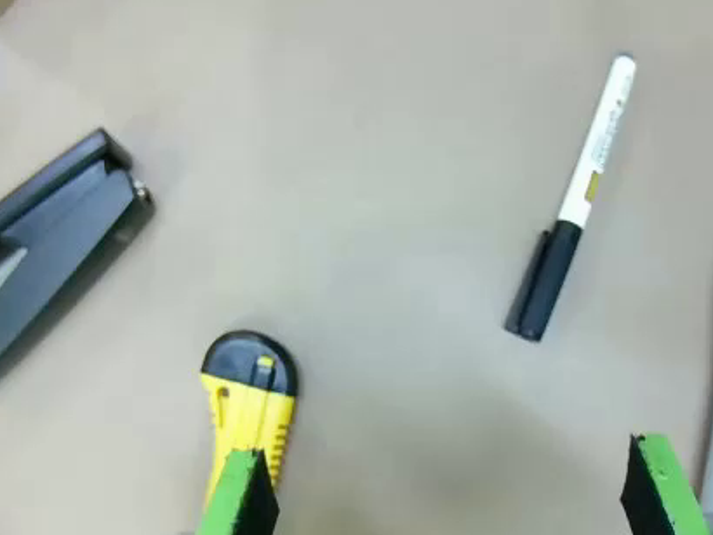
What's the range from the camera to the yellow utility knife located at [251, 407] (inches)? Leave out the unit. 8.9
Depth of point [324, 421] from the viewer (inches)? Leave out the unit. 9.5
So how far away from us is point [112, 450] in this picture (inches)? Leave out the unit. 9.3
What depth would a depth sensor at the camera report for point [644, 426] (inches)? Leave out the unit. 9.7
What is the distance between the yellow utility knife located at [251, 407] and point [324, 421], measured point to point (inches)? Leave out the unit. 1.2
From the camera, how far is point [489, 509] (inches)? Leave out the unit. 9.4
